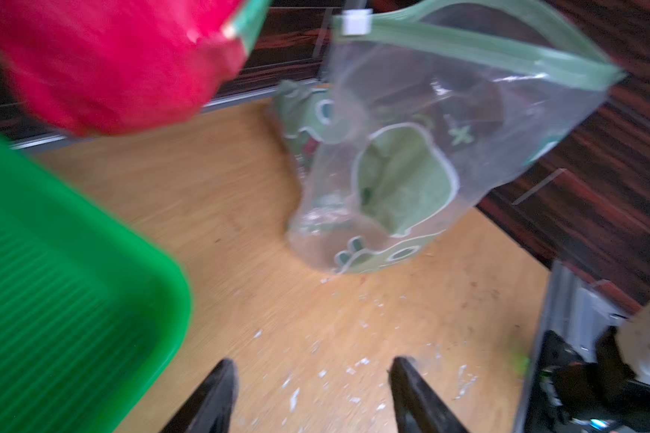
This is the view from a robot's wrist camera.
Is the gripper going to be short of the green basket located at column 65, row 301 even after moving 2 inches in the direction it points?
Yes.
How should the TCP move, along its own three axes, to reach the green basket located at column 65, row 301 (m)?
Move the gripper 0.259 meters to the left, 0.099 meters down and 0.144 meters forward.
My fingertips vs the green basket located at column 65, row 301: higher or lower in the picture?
In the picture, the fingertips appear lower than the green basket located at column 65, row 301.
